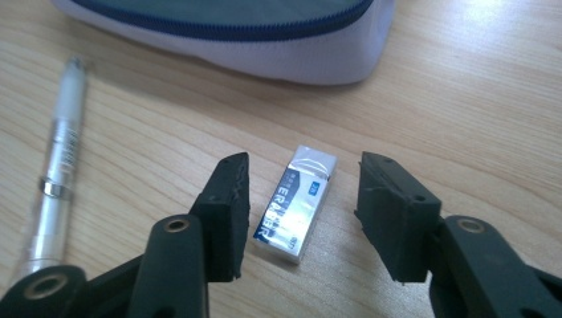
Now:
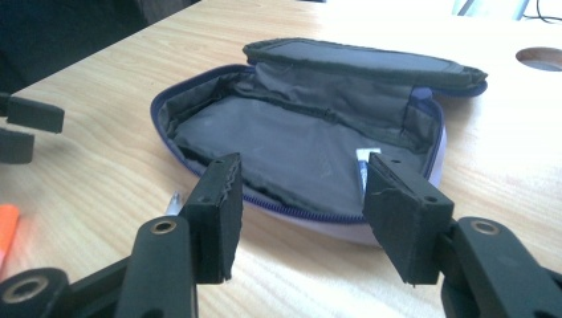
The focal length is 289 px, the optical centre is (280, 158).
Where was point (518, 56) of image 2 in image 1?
out of view
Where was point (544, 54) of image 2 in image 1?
out of view
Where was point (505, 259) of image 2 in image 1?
on the gripper
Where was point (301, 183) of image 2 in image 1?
hidden
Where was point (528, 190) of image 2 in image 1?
[482, 30]
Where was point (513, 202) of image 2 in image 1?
[467, 41]
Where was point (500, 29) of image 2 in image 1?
out of view
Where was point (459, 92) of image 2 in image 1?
out of view
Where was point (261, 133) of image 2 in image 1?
out of view
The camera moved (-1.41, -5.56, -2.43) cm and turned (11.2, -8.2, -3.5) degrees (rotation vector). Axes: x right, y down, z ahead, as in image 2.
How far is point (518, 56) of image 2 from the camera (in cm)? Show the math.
Same point in image 1: out of view, so can't triangulate
Estimated depth ≈ 29.9 cm
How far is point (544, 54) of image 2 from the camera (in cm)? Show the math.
Same point in image 1: out of view, so can't triangulate
Estimated depth ≈ 29.9 cm
